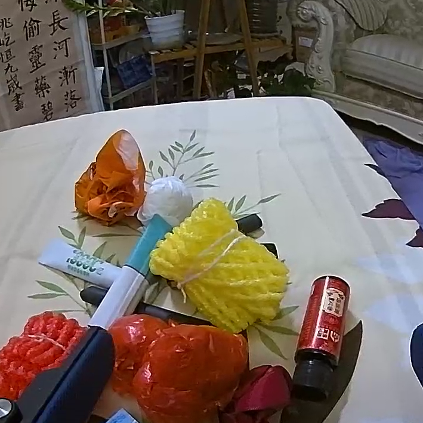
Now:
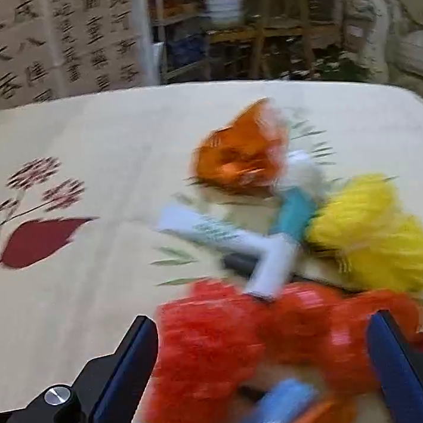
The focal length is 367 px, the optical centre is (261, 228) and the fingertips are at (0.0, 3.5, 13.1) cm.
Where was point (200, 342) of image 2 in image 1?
[19, 374]
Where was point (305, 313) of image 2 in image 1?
[129, 347]
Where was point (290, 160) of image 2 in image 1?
[155, 188]
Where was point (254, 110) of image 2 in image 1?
[114, 142]
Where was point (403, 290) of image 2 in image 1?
[249, 320]
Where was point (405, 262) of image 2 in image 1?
[237, 291]
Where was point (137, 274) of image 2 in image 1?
[17, 307]
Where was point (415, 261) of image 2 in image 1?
[249, 290]
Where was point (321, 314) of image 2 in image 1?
[142, 348]
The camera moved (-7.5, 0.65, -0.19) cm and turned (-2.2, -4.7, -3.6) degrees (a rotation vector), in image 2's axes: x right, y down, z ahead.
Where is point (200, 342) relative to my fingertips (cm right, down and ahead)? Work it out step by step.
In image 1: (19, 374)
Lens distortion: too large to triangulate
Depth ≈ 13.7 cm
Right of the camera ≈ -2.4 cm
Down from the camera ≈ 4.5 cm
From the fingertips = (right, down, depth) − fingertips = (-2.4, 4.5, 13.7) − (0.0, 3.5, 13.1) = (-2.4, 1.0, 0.6) cm
Between the fingers? maybe
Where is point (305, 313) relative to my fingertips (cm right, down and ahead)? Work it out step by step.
In image 1: (129, 347)
Lens distortion: too large to triangulate
Depth ≈ 17.2 cm
Right of the camera = (x − centre x) × depth ÷ focal length = (305 − 261) × 17.2 ÷ 367 = 2.1 cm
Down from the camera = (y − centre y) × depth ÷ focal length = (313 − 228) × 17.2 ÷ 367 = 4.0 cm
From the fingertips = (right, down, depth) − fingertips = (2.1, 4.0, 17.2) − (0.0, 3.5, 13.1) = (2.1, 0.5, 4.1) cm
Between the fingers? no
